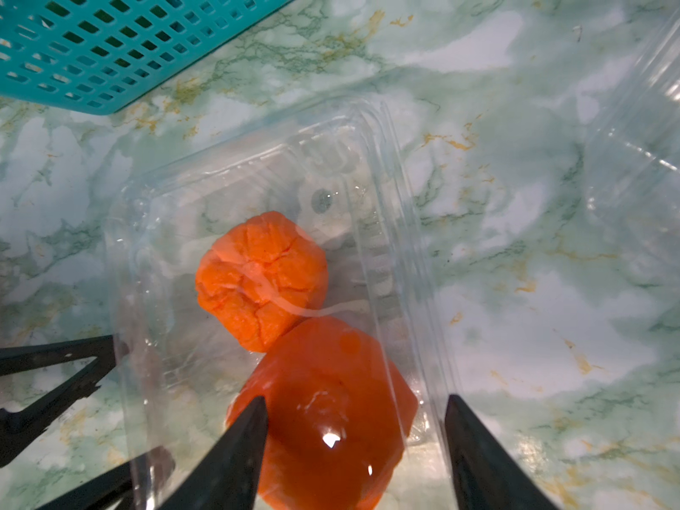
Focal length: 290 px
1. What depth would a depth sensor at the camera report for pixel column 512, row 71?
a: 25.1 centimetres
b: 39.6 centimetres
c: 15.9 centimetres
c
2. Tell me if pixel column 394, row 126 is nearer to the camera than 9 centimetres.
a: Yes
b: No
b
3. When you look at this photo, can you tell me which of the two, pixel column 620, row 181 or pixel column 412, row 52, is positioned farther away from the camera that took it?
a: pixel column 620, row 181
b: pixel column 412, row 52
b
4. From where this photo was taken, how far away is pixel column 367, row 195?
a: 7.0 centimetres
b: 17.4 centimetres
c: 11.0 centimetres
b
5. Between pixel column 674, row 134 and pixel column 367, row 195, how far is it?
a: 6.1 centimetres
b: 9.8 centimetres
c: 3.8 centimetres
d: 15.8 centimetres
d
